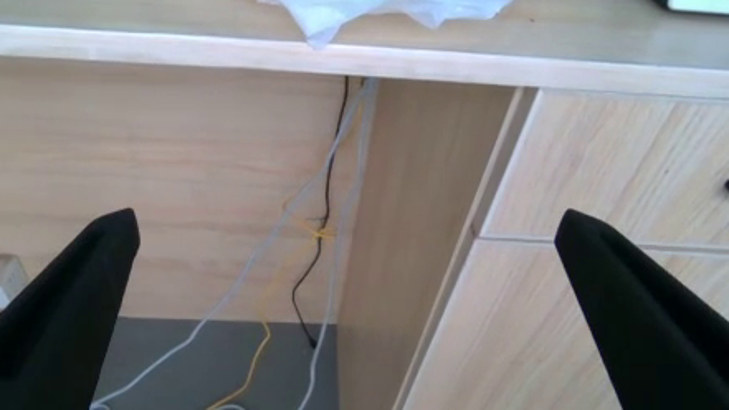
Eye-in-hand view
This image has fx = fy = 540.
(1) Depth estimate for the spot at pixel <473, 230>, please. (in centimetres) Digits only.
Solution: 45.8
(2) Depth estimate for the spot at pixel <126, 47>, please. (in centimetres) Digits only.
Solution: 31.2
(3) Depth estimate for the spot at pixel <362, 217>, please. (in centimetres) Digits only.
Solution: 97.9
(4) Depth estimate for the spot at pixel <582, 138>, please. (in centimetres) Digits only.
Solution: 39.3
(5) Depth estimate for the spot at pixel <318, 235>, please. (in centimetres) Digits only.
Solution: 111.5
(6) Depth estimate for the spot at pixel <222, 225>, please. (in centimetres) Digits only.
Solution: 110.1
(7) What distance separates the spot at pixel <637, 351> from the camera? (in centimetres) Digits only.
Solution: 10.4
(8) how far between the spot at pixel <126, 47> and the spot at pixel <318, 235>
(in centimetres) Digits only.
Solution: 81.9
